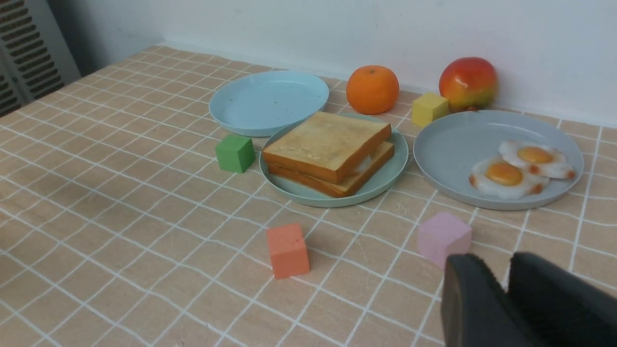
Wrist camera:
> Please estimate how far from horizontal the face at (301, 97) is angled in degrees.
approximately 2°
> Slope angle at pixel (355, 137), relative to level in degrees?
approximately 4°
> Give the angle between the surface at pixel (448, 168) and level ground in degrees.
approximately 1°
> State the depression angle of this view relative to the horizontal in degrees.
approximately 37°
